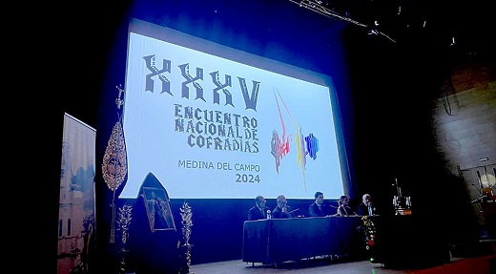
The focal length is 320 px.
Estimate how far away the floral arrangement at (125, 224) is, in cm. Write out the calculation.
Edges: (126, 204), (123, 244)
Actual span ≈ 38.2 cm
Span in pixels = √((126 − 123)² + (244 − 204)²) = 40 px
Depth = focal length × actual span ÷ span in pixels = 320 × 38.2 ÷ 40 = 305.6 cm
